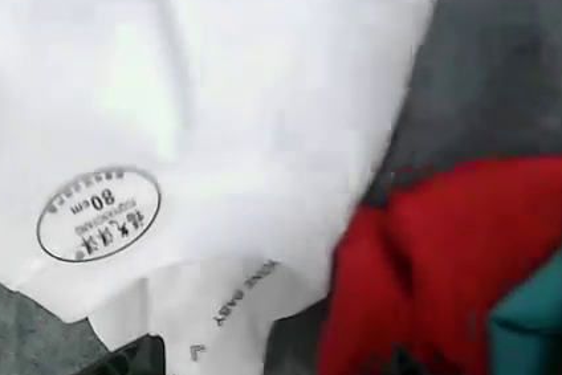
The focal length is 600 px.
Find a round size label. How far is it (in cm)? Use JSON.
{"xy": [100, 214], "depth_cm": 17.9}
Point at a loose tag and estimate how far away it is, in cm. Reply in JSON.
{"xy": [207, 338], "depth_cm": 18.2}
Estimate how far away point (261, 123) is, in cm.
18.0
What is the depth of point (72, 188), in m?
0.176
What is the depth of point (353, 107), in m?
0.182
